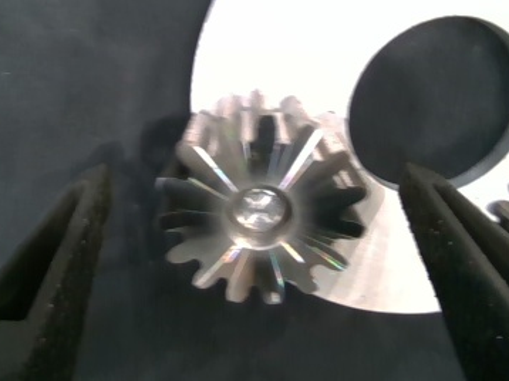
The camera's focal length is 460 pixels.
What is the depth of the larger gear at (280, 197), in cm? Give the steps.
Real size ≈ 4.6 cm
Edge pixels: (165, 193), (358, 201)
Apparent size = √((358 − 165)² + (201 − 193)²) = 193 px
Depth = focal length × real size / apparent size = 460 × 4.6 / 193 = 11.0 cm
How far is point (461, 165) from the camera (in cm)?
13.8
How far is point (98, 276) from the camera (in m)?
0.163
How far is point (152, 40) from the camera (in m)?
0.129
